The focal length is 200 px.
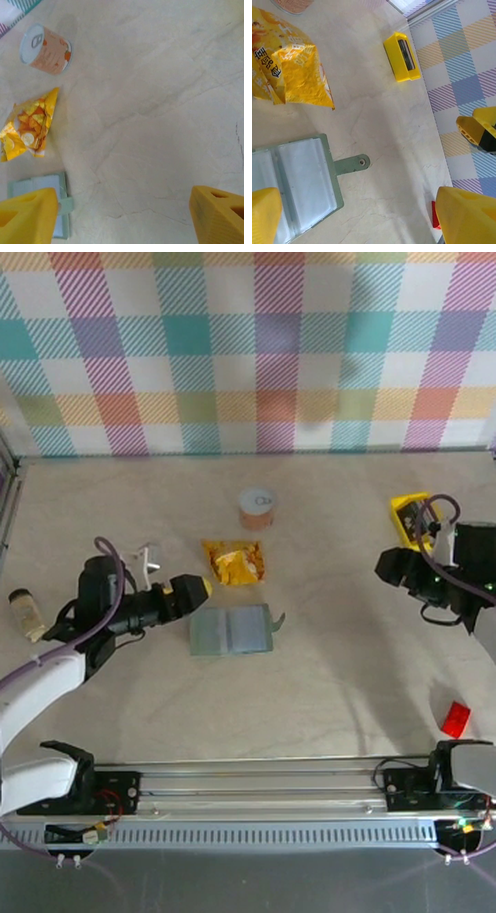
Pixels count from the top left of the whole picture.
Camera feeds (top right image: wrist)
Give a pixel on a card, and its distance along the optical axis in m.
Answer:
[406, 54], 0.549 m

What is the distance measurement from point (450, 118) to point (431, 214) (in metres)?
0.385

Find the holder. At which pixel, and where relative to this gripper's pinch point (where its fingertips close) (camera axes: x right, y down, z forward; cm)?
(272, 178), offset (-9.5, 2.2, 10.1)

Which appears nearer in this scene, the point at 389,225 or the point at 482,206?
the point at 482,206

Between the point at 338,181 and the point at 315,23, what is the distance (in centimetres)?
25.8

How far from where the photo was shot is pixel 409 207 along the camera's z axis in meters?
0.427

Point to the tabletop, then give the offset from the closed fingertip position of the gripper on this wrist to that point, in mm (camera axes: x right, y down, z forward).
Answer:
(389, 126), offset (42, -25, 355)

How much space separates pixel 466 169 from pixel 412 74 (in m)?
0.423

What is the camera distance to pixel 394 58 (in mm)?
525

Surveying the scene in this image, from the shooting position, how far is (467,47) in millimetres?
734

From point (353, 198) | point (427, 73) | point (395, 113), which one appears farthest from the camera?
point (427, 73)

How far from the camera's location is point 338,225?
0.852 feet

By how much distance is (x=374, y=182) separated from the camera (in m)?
0.349

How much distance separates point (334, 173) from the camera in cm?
26.6

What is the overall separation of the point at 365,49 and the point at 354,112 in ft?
0.560

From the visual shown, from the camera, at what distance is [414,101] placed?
61.1 cm

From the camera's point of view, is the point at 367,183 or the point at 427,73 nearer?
the point at 367,183

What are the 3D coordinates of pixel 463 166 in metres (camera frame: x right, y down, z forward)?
(0.321, 0.161, 0.749)

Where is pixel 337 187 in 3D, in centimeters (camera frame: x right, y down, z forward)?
(-4.9, 8.8, 26.5)

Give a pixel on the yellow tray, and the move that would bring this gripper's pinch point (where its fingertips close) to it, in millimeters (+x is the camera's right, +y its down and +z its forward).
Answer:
(392, 49), offset (56, -224, 429)

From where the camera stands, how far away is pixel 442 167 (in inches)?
26.45
